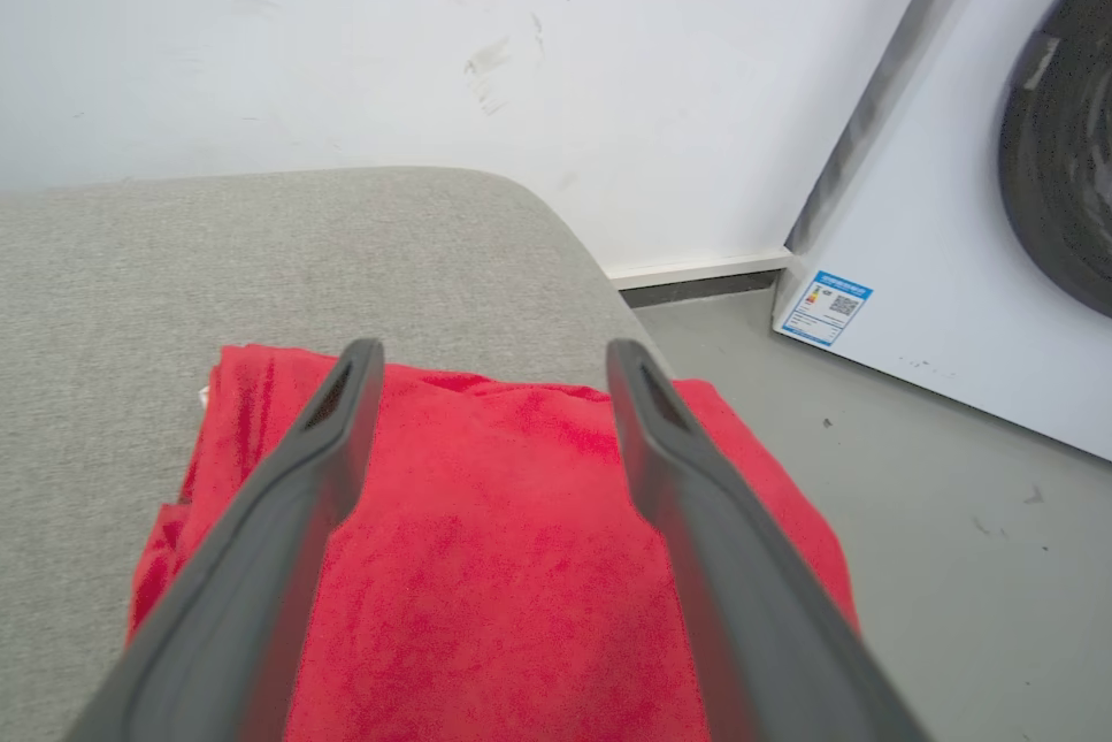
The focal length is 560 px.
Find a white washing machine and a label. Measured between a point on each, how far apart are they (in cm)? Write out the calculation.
White washing machine: at (1007, 274), depth ≈ 67.7 cm
Label: at (834, 300), depth ≈ 79.1 cm
Offset in the image plane ≈ 15.9 cm
Depth offset = 79.1 − 67.7 = 11.4 cm
Straight-line distance = √(offset in the image plane² + depth offset²) = √(15.9² + 11.4²) = 19.6 cm
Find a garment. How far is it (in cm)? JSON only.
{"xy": [496, 634], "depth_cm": 14.6}
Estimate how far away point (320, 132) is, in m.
0.549
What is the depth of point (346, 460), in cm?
8.4
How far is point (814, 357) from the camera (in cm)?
89.3
